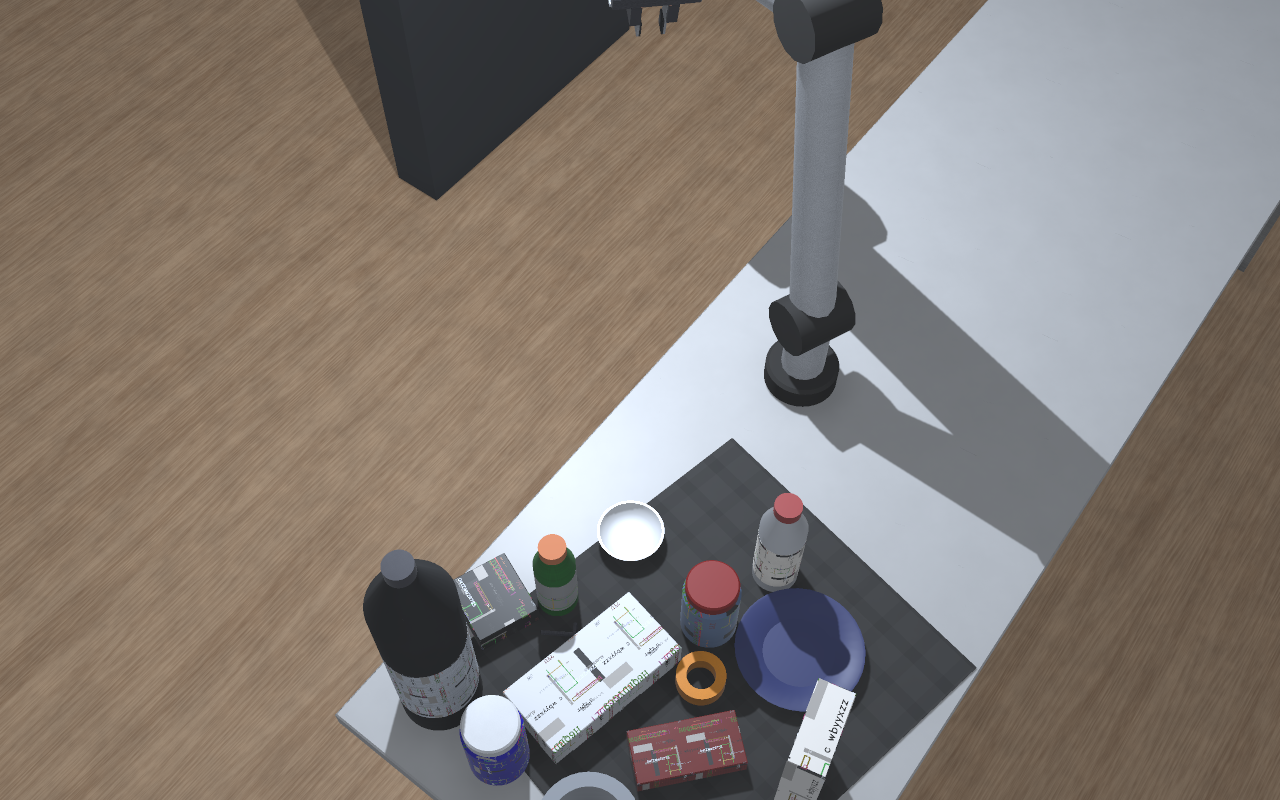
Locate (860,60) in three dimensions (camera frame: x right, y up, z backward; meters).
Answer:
(0.503, 0.774, -2.898)

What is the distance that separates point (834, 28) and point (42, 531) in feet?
5.675

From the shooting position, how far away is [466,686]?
1.296 m

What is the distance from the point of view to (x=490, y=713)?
4.112 feet

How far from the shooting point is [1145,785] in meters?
1.999

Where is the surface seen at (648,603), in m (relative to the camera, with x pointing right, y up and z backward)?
(0.010, -0.229, -1.432)

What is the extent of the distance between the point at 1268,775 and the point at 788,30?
151.2 centimetres

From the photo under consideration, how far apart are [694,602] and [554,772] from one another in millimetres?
230

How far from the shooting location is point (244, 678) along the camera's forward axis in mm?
2089

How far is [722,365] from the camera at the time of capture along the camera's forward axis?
63.51 inches

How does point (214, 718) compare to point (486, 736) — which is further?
point (214, 718)

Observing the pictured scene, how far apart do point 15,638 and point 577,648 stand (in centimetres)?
124.7

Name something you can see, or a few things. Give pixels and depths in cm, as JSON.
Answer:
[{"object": "jar", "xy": [710, 603], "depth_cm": 132.2}]

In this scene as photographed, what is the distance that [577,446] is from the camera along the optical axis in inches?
91.90

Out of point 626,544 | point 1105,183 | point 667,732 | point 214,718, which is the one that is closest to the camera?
point 667,732

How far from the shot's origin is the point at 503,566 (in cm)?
142.5

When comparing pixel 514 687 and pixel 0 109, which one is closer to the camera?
pixel 514 687

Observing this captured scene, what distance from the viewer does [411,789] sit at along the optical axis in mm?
1991
